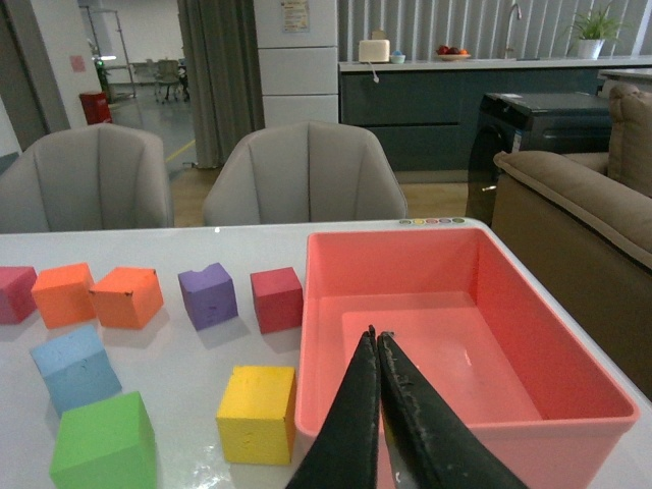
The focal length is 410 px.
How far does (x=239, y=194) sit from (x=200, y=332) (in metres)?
0.528

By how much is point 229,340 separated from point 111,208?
0.740m

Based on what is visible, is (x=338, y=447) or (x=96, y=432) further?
(x=96, y=432)

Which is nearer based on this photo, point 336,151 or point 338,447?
point 338,447

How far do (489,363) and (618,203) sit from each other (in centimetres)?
88.3

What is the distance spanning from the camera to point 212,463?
373 mm

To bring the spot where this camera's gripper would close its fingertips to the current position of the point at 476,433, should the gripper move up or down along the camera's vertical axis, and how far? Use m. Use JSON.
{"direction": "down", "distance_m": 0.105}

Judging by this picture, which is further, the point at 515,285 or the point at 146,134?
the point at 146,134

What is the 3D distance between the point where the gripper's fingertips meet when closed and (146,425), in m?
0.340

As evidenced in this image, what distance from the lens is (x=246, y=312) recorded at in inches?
22.90

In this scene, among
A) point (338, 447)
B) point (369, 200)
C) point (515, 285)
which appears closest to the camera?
point (338, 447)

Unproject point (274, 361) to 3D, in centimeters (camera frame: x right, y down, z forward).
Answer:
(-6.3, 13.6, 49.2)

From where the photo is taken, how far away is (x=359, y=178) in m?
1.013

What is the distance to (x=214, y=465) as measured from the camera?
1.216 ft

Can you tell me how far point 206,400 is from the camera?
44.0cm

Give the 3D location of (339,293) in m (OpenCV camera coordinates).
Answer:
(0.019, 0.066, 0.600)

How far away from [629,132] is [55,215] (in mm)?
1882

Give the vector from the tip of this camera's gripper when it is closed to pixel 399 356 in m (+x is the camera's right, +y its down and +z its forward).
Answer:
(0.008, 0.001, -0.013)

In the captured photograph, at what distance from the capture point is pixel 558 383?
372 millimetres

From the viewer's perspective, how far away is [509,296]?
47.5cm

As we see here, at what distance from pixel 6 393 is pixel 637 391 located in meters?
0.688

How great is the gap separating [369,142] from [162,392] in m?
0.766

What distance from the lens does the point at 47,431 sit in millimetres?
408

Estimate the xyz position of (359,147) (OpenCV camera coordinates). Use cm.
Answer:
(8.1, -25.6, 101.5)

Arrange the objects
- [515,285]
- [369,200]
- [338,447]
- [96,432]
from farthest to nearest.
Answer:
1. [369,200]
2. [515,285]
3. [96,432]
4. [338,447]

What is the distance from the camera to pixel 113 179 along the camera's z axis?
1.060 meters

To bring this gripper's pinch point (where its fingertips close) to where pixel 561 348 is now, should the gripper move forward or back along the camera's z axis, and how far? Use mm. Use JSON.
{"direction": "forward", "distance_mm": 271}
